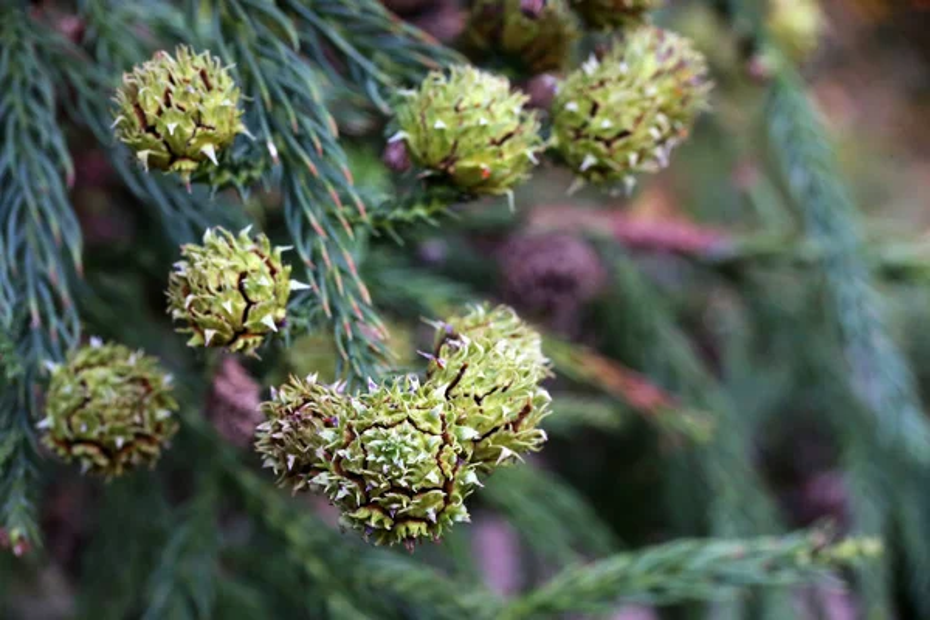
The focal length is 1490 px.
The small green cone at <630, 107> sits 0.189 m from the camera.
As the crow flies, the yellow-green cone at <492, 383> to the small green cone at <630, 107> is 0.045 m.
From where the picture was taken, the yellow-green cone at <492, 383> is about 0.166 m away.
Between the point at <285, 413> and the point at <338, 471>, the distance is 0.009 m.
